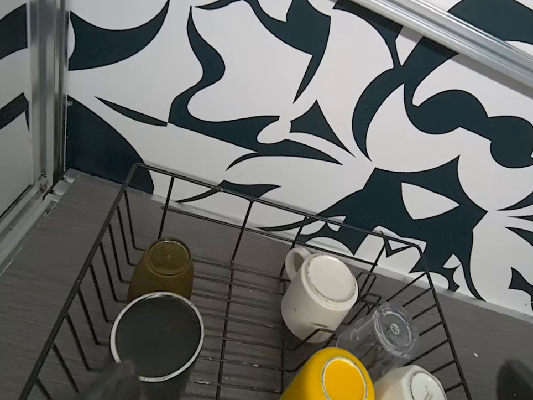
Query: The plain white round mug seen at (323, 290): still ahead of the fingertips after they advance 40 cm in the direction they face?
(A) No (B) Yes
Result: (A) No
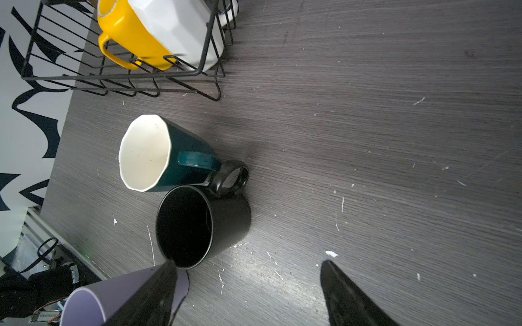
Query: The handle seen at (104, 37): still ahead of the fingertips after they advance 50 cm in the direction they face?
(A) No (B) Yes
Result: (A) No
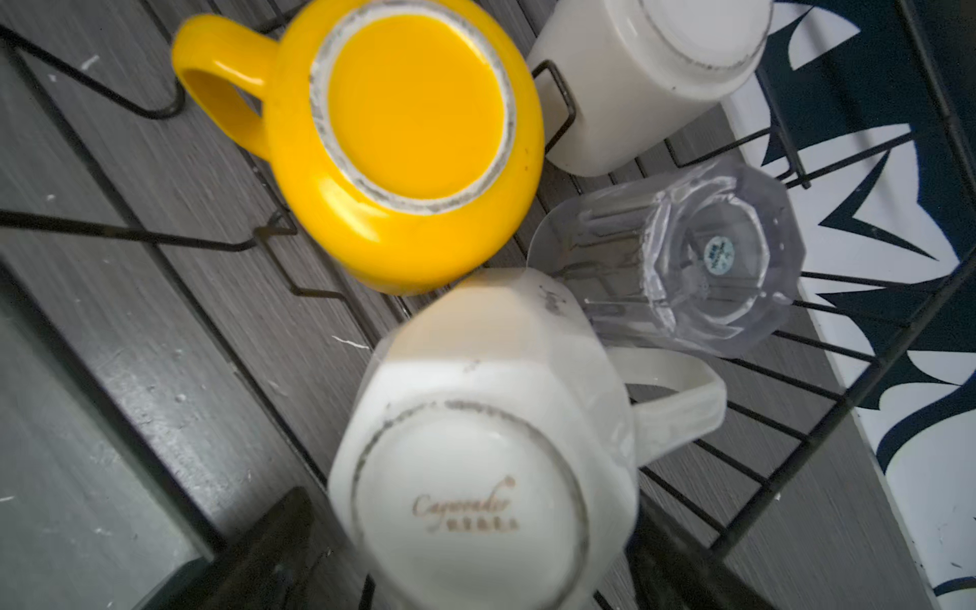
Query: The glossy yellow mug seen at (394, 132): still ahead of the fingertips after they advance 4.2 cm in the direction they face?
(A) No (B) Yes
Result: (A) No
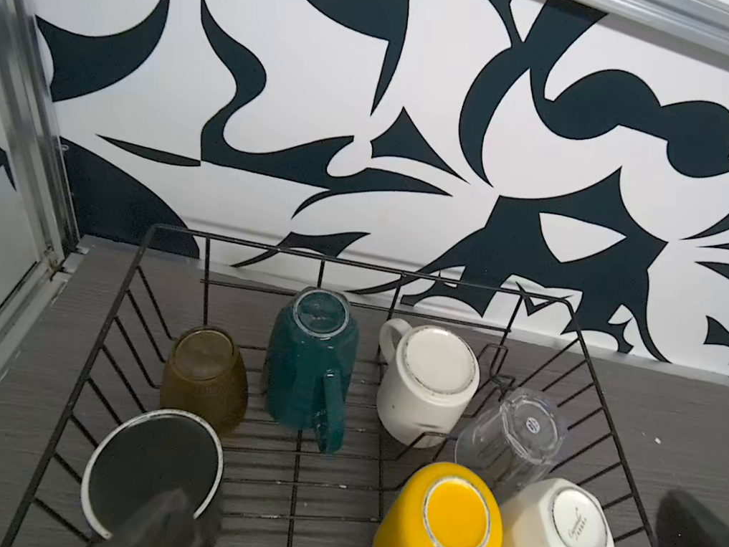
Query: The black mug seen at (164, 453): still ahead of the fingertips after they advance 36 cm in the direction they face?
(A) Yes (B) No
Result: (B) No
